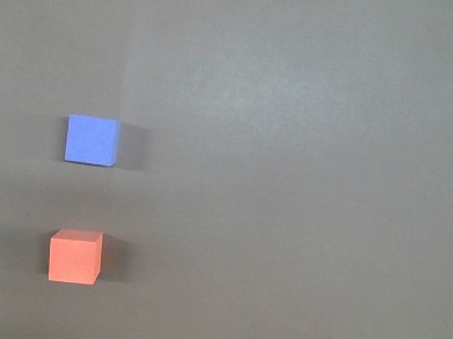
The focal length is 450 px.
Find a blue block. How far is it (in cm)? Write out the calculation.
Position in the image: (90, 135)
Edges: (67, 137), (117, 143)
Apparent span = √((117 − 67)² + (143 − 137)²) = 50 px
Actual span ≈ 6.4 cm
Depth = focal length × actual span ÷ apparent span = 450 × 6.4 ÷ 50 = 57.6 cm
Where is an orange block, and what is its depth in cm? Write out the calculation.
Position in the image: (75, 250)
Edges: (50, 254), (100, 258)
Apparent span = √((100 − 50)² + (258 − 254)²) = 50 px
Actual span ≈ 6.7 cm
Depth = focal length × actual span ÷ apparent span = 450 × 6.7 ÷ 50 = 60.3 cm
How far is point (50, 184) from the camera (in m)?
0.652
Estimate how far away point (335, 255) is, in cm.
66.9
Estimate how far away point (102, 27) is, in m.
0.616
